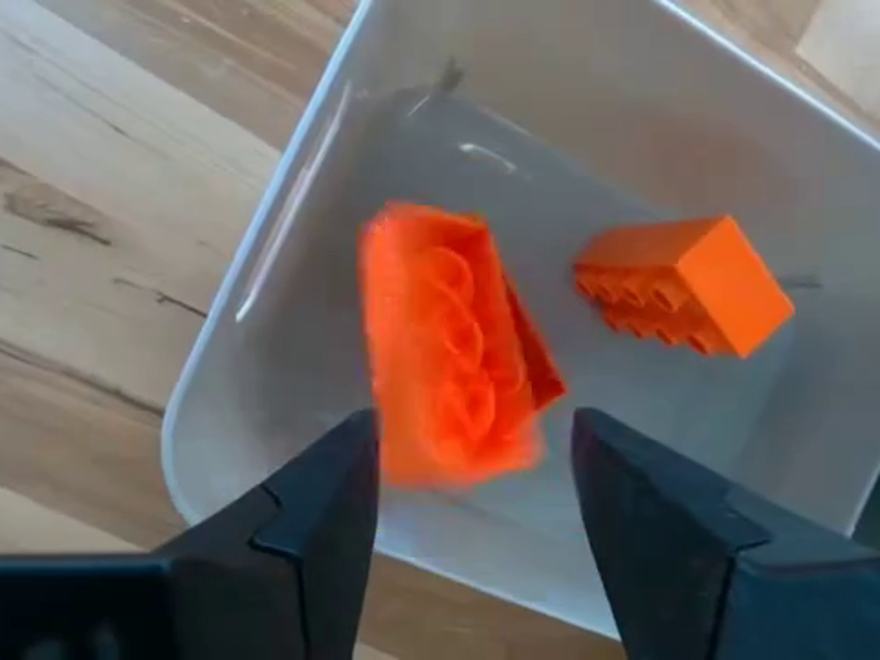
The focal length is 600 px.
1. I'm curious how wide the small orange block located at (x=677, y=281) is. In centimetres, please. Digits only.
3.3
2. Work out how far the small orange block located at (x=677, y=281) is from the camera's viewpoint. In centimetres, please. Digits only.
14.7
